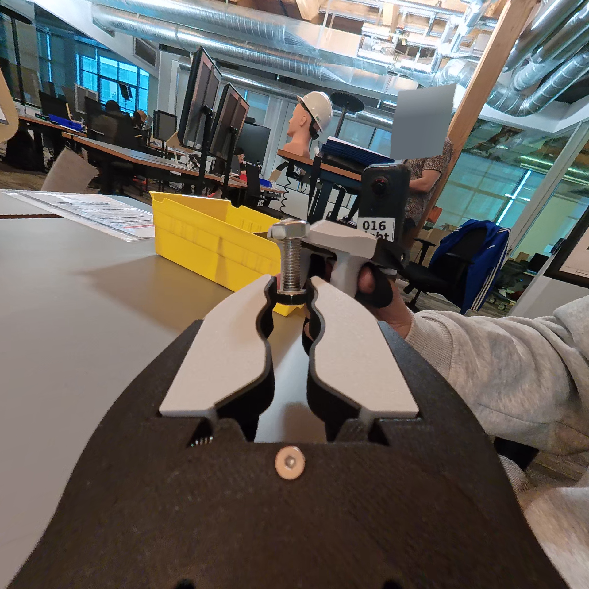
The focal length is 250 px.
- Which has the larger distance to the camera, the surface at (371, 330) or the surface at (379, 87)?
- the surface at (379, 87)
- How far into the scene is the surface at (552, 301), counting from the camera? Round it. Write numbers in words.
- two hundred thirty-seven centimetres
- What's the distance from my viewpoint to the surface at (377, 88)? Round it. Write numbers in words.
- four hundred sixteen centimetres
- Give the depth of the surface at (102, 340) relative to the camera. Round it. Write numbers in words.
- twenty-three centimetres
- Between the surface at (552, 301) and the surface at (102, 340), what's the distance? Round it. Write numbers in words.
- three hundred forty-one centimetres
- Tell me the distance from the camera to the surface at (470, 16). Round it. Write numbers in words.
- two hundred ten centimetres
- What depth does the camera see the surface at (572, 176) at? Round it. Write numbers in words.
- three hundred sixty-five centimetres
